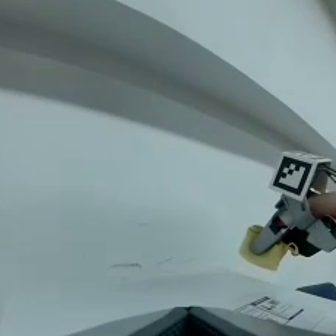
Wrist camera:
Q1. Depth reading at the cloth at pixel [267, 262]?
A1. about 34.6 cm

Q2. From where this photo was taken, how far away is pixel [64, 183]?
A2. about 43.4 cm

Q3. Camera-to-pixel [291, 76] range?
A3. about 74.7 cm

